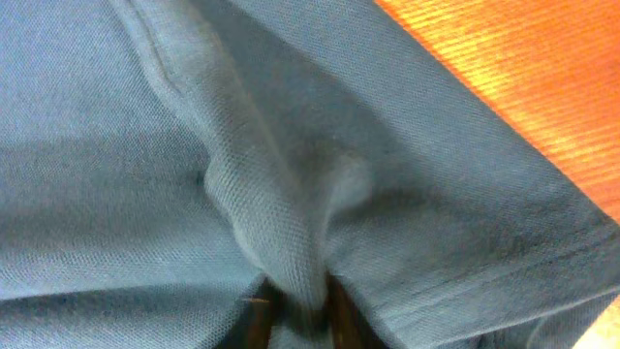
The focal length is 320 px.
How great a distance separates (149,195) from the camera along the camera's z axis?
0.426ft

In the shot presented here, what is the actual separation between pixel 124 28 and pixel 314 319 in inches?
5.01

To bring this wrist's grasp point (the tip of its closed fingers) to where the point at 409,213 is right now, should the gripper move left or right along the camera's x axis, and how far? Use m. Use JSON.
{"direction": "right", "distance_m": 0.044}

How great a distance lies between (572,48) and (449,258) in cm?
10.2

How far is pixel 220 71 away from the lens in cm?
12.0

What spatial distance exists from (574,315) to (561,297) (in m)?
0.013

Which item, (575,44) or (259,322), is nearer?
(259,322)

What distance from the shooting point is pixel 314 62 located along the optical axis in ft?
0.421

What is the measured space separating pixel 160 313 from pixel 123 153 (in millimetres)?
70

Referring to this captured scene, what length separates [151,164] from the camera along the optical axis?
0.426 ft

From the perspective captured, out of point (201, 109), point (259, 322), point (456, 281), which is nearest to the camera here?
point (259, 322)

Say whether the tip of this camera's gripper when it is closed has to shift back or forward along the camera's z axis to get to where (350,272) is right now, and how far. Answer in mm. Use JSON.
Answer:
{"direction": "forward", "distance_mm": 39}

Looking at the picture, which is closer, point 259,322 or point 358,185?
point 259,322

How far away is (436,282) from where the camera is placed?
139 millimetres

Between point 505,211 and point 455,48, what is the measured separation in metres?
0.073

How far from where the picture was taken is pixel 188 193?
0.128m

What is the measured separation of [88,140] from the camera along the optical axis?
5.11 inches

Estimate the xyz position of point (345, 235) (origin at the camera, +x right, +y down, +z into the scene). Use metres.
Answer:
(0.016, 0.026, 0.131)

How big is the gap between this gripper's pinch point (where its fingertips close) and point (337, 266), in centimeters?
3.9

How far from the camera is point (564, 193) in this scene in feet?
0.445

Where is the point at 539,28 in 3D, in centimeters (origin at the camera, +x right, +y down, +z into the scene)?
(9.7, -6.0, 12.9)

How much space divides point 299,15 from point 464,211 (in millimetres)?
108

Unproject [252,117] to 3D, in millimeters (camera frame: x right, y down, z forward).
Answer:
(-21, -21, 119)

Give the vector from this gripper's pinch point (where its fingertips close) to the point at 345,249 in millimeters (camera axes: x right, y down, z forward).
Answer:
(16, -3, 37)

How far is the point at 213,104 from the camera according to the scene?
117 millimetres

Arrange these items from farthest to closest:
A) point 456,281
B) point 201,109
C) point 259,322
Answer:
point 456,281, point 201,109, point 259,322

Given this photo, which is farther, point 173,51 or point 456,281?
point 456,281
